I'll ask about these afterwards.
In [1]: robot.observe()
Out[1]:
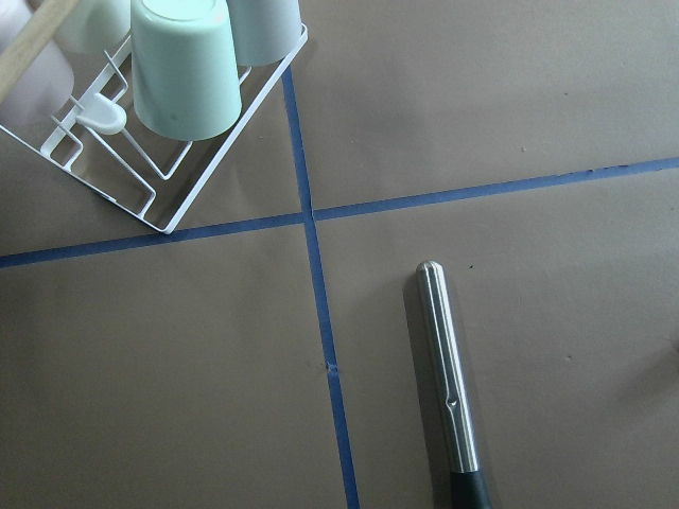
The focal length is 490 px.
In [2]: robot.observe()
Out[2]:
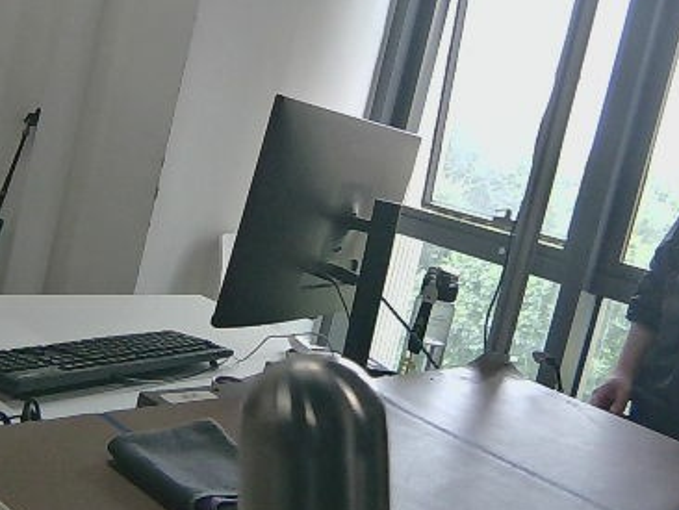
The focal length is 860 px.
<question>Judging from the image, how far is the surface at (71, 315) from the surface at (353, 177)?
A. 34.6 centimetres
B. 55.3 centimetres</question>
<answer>B. 55.3 centimetres</answer>
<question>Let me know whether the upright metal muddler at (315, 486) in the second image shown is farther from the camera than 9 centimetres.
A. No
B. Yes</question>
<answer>B. Yes</answer>
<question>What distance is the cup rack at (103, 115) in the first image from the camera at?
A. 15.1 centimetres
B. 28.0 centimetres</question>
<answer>B. 28.0 centimetres</answer>
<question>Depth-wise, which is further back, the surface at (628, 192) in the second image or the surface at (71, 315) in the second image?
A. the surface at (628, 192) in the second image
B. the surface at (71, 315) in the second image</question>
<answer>A. the surface at (628, 192) in the second image</answer>
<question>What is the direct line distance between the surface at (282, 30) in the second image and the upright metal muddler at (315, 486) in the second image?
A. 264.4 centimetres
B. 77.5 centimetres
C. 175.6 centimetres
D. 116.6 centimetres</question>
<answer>A. 264.4 centimetres</answer>
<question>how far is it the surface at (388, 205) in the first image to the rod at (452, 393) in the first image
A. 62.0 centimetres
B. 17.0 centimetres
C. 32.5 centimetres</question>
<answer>B. 17.0 centimetres</answer>
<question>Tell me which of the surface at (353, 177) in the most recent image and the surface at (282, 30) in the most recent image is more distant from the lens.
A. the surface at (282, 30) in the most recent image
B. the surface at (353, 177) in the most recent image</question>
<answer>A. the surface at (282, 30) in the most recent image</answer>
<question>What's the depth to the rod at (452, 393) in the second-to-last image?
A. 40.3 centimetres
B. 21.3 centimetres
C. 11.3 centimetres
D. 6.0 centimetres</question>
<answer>A. 40.3 centimetres</answer>
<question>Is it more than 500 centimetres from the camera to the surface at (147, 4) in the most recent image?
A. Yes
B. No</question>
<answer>B. No</answer>
